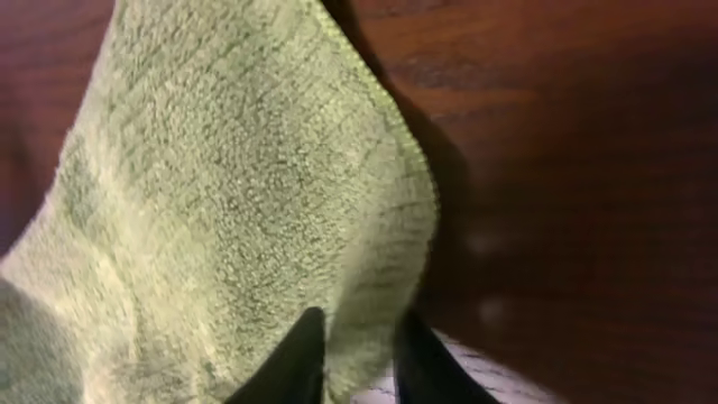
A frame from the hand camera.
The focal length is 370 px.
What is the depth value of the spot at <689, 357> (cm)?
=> about 7.2 cm
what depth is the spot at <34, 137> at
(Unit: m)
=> about 0.207 m
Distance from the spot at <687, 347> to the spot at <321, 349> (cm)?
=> about 7.7 cm
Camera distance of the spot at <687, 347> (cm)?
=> about 7.2 cm
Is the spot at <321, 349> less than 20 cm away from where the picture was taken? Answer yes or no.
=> yes
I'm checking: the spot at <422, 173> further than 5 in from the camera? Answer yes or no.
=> no
